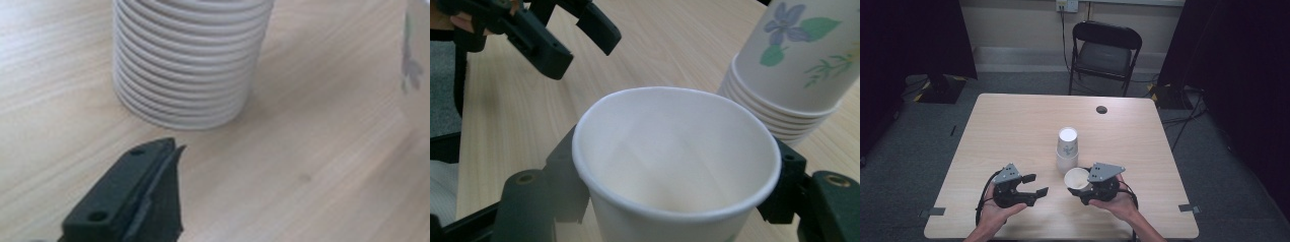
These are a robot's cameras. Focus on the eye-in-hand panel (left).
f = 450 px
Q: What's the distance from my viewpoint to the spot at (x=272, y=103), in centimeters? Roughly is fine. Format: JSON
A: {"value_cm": 26}
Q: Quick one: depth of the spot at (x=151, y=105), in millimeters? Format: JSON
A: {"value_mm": 221}
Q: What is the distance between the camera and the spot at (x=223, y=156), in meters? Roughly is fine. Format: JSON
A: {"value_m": 0.22}
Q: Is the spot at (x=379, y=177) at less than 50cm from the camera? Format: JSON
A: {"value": true}
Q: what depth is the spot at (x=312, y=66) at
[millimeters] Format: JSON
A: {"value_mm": 288}
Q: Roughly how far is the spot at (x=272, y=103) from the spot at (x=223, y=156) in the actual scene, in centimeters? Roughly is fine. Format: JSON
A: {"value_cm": 5}
